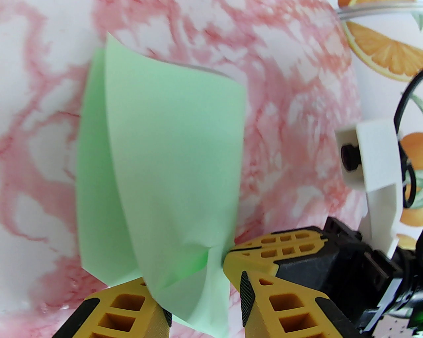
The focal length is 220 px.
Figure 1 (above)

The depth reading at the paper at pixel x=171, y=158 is eleven centimetres.
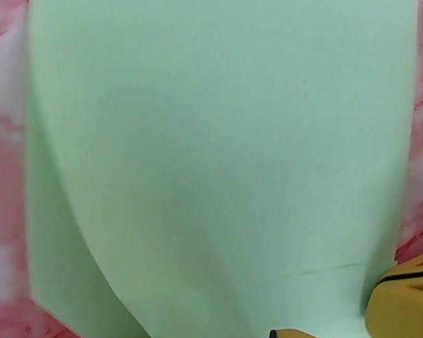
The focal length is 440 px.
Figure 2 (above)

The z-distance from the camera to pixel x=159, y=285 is nine centimetres.
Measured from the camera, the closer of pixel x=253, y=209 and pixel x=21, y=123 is pixel x=21, y=123.
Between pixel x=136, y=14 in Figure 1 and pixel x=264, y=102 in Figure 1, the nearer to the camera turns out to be pixel x=136, y=14 in Figure 1.
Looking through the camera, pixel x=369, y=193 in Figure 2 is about eleven centimetres away.
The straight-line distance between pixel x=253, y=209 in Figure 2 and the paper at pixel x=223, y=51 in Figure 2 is four centimetres.
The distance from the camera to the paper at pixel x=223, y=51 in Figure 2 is nine centimetres.
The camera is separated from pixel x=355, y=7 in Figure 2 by eleven centimetres.
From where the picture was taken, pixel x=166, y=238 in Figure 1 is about eleven centimetres away.
